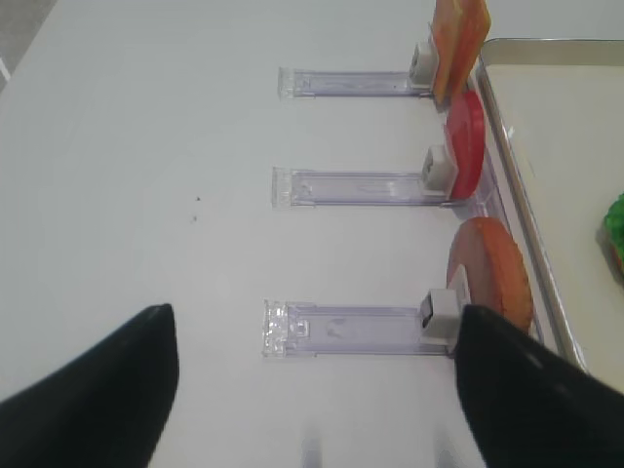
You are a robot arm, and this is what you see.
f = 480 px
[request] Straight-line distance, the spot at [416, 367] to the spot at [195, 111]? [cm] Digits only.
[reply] 28.8
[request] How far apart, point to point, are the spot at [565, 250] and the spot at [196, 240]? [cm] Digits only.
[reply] 25.6
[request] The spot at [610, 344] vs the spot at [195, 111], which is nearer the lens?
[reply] spot at [610, 344]
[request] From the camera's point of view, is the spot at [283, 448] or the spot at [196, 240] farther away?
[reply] spot at [196, 240]
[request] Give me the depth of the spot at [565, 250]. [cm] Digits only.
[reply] 32.4
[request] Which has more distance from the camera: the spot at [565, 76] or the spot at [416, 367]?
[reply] spot at [565, 76]
